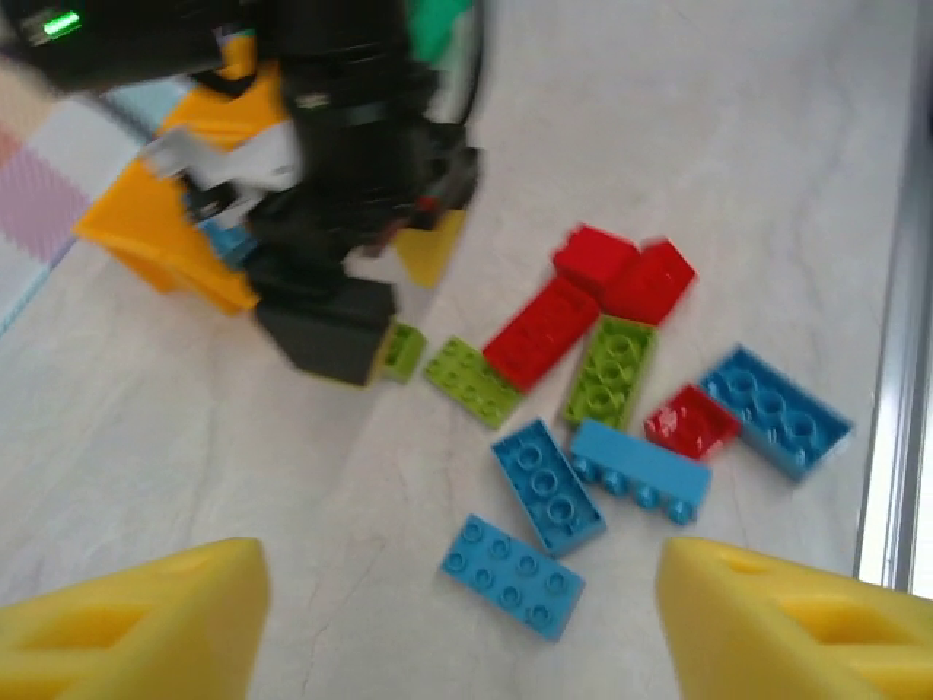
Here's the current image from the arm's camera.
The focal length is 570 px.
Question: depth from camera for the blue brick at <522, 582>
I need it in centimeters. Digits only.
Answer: 27.0

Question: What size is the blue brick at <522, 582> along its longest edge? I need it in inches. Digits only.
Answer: 2.6

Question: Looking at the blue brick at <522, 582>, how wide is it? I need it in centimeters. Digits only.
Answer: 3.1

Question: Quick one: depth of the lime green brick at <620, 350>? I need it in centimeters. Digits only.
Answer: 31.7

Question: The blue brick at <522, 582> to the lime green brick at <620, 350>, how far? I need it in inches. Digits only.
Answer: 5.3

